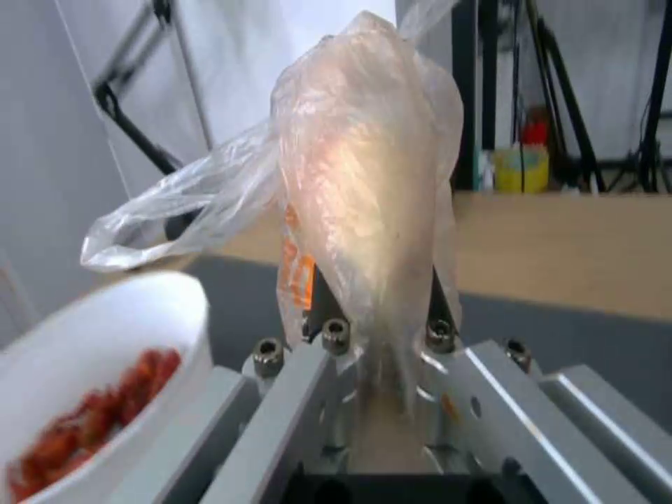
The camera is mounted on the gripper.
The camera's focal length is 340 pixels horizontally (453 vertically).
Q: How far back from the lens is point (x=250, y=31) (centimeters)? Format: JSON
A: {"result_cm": 71.3}
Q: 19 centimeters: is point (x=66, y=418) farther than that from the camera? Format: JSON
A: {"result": true}
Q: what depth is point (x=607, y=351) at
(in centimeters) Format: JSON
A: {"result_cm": 32.6}
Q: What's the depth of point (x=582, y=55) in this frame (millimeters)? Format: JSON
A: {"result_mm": 2129}
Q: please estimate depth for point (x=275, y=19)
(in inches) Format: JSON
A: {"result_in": 26.6}
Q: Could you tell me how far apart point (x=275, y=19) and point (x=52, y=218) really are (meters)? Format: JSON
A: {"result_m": 0.732}
